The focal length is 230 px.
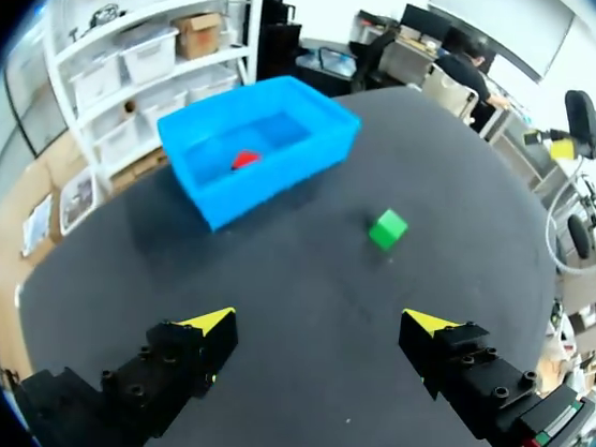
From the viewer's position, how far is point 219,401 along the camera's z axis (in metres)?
0.151

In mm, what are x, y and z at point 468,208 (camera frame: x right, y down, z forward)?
(301, -29, 317)

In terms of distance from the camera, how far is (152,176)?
0.277 meters

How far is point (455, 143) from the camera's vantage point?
16.94 inches

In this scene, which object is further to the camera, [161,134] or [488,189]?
[488,189]

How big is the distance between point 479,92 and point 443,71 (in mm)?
316

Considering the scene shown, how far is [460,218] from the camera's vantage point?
302mm

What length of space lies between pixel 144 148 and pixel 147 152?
45mm

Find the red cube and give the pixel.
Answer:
(246, 159)

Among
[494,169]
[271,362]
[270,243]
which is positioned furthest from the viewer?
[494,169]

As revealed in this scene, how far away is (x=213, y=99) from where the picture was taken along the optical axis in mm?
271

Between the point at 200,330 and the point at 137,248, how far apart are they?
209mm

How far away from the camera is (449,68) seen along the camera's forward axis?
1032 millimetres

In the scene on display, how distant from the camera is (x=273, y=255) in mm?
236

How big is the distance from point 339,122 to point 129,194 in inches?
12.45

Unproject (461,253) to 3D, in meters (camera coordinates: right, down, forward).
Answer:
(0.237, 0.043, 0.265)

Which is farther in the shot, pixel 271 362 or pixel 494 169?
pixel 494 169

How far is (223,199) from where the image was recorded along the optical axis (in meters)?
0.216
